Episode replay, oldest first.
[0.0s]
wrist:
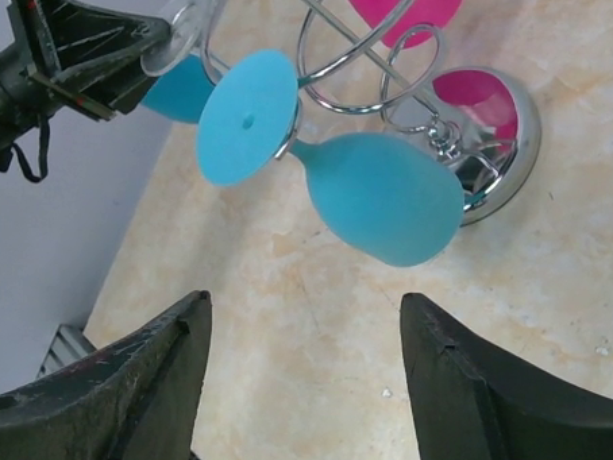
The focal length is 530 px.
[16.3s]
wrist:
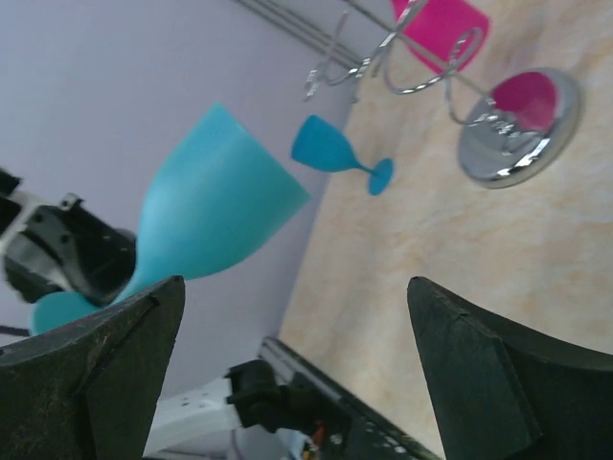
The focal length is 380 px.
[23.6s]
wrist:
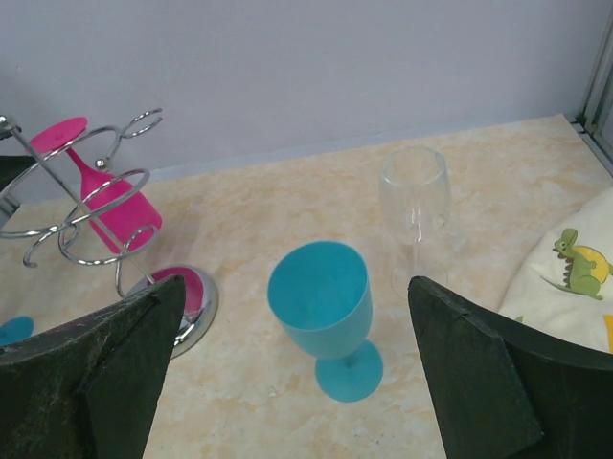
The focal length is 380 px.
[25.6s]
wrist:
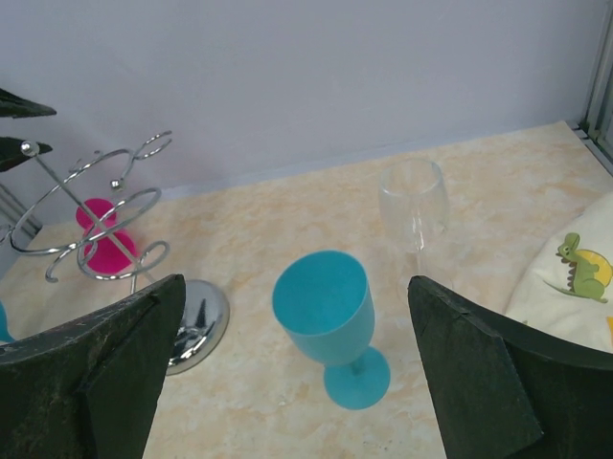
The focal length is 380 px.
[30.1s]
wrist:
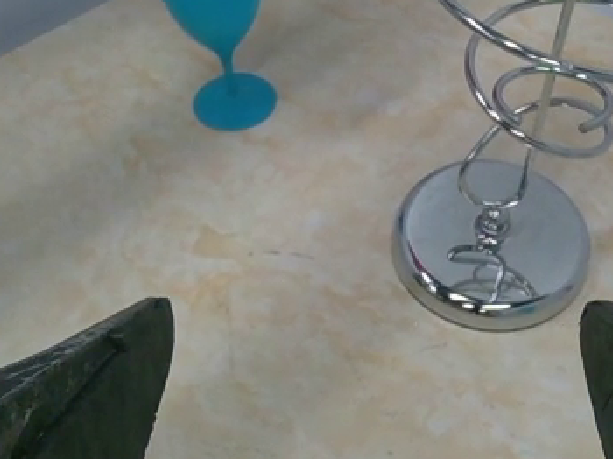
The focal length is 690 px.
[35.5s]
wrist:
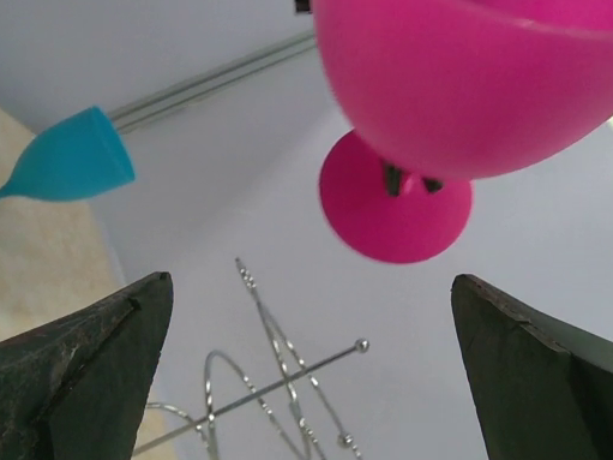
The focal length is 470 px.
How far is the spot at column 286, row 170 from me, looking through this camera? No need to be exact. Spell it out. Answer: thirty-four inches
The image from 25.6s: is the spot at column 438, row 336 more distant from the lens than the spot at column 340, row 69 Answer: no
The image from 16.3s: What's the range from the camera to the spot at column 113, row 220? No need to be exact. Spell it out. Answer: thirty inches
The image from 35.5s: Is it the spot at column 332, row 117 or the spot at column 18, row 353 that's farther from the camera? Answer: the spot at column 332, row 117
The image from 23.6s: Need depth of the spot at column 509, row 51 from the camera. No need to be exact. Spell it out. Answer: twenty-two inches
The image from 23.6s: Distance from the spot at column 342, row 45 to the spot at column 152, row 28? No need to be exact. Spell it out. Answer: twelve inches
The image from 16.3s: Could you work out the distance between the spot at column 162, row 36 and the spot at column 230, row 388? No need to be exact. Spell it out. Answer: twenty-nine inches
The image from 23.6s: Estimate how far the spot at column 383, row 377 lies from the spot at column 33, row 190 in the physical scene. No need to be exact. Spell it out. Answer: thirty-four inches
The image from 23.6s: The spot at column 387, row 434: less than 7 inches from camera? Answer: no
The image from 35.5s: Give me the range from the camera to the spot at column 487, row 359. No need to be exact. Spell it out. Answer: five inches
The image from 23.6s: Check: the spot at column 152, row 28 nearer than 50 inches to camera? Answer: yes
